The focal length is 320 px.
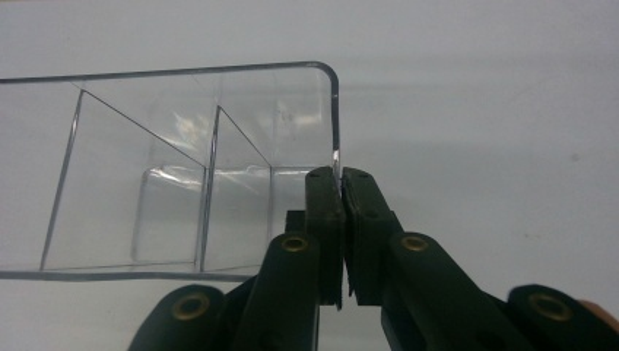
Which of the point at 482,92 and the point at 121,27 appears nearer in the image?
the point at 482,92

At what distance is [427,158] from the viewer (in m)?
0.181

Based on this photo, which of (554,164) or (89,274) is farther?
(89,274)

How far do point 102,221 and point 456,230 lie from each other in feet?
0.704

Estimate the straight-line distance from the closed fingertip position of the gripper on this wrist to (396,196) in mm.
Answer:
78

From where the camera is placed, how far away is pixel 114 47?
234 millimetres

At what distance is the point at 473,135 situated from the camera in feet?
0.591

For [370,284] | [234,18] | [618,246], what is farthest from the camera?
[234,18]

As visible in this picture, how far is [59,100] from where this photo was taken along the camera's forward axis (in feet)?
0.754

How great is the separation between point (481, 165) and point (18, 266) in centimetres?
29.1

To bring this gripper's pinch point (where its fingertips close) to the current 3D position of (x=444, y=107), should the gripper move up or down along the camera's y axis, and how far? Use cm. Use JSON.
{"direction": "up", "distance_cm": 4.6}

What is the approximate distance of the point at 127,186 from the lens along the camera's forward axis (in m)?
0.210

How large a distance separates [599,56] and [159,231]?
0.919ft

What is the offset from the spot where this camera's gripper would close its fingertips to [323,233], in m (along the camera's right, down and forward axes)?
(-0.005, 0.008, -0.033)

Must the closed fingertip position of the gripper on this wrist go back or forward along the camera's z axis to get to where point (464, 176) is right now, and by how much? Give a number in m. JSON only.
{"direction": "forward", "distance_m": 0.063}

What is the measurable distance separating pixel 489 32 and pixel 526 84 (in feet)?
0.127

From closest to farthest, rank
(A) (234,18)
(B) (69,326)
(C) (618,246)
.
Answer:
(C) (618,246), (B) (69,326), (A) (234,18)

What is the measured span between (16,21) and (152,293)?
0.817 ft

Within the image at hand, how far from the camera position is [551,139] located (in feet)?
0.571

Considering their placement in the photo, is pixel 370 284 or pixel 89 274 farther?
pixel 89 274

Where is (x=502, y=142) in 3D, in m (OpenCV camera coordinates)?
(0.109, -0.018, 0.177)

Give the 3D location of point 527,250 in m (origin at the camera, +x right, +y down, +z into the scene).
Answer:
(0.114, 0.039, 0.163)

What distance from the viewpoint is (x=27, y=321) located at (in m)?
0.193

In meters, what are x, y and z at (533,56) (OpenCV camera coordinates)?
(0.132, -0.070, 0.185)

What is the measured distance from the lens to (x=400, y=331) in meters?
0.067

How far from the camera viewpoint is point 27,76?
0.783ft

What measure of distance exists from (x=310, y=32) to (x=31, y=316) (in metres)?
0.250
